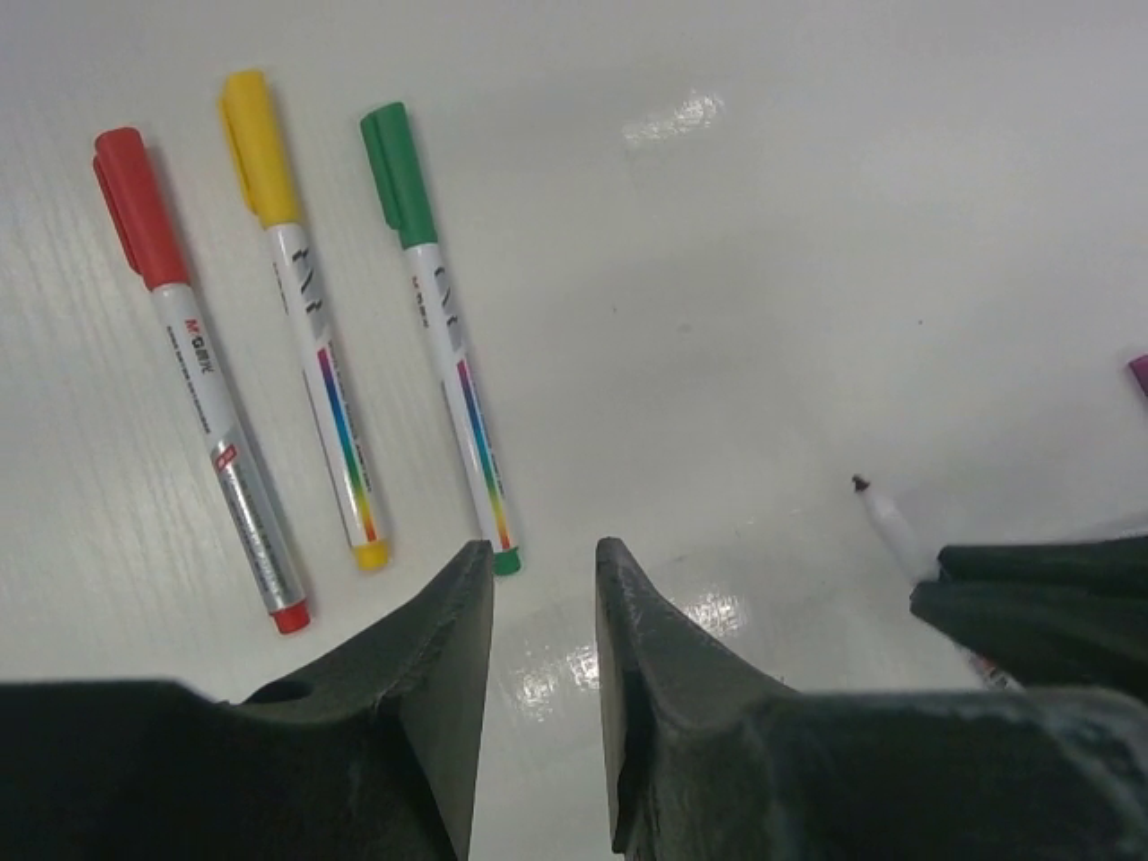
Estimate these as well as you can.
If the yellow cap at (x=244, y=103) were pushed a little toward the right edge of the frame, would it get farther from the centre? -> No.
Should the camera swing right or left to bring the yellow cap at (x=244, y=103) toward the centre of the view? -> Left.
